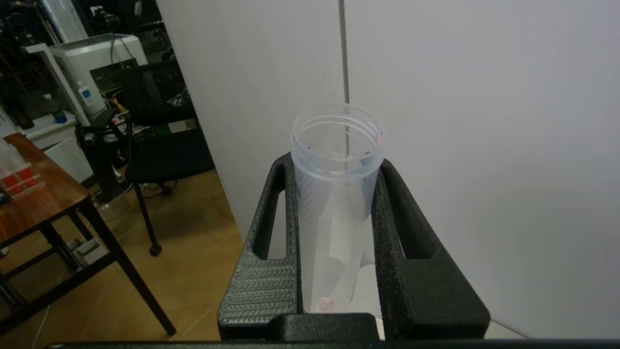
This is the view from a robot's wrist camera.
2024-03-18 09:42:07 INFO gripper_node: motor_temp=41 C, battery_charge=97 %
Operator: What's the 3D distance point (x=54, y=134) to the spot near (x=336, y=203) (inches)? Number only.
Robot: 105.3
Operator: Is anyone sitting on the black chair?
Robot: No, it is unoccupied.
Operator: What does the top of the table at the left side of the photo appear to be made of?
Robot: The tabletop appears to be made of wood.
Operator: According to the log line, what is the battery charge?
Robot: The battery charge is 97 %.
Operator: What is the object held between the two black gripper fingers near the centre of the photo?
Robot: It is a clear, open-topped plastic tube.
